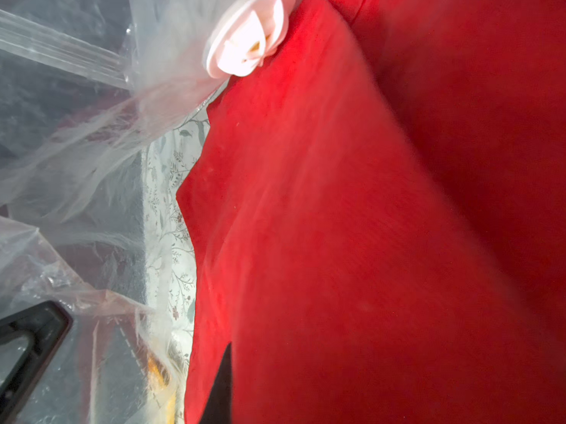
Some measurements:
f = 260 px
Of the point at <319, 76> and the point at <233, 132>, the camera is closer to the point at <319, 76>.
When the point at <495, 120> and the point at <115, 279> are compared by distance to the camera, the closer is the point at <495, 120>.
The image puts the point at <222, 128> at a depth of 21.6 centimetres.
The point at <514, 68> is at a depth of 7.0 centimetres.
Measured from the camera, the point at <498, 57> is 7.3 centimetres away.
